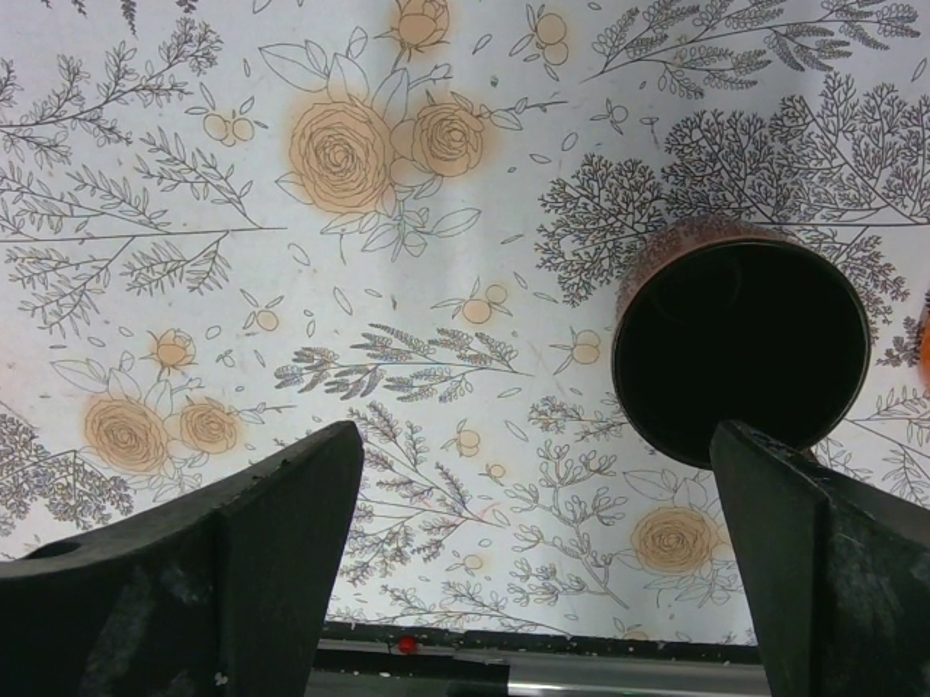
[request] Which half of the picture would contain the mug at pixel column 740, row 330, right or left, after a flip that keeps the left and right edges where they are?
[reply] right
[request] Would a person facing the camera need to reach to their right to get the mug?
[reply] no
